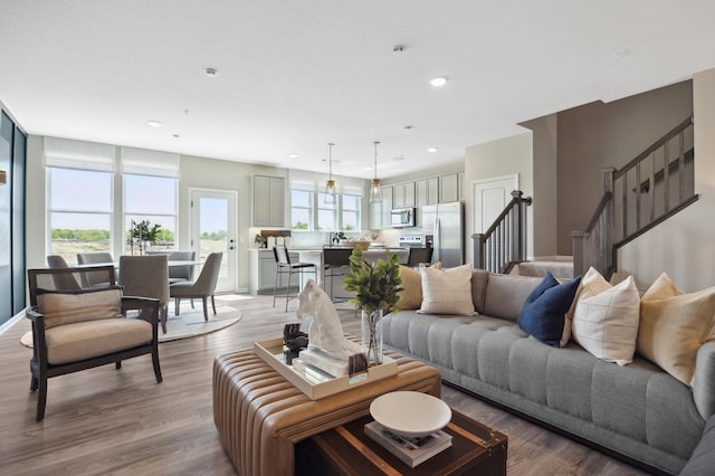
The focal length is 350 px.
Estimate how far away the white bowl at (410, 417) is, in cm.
135.0
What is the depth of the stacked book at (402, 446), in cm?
123.0
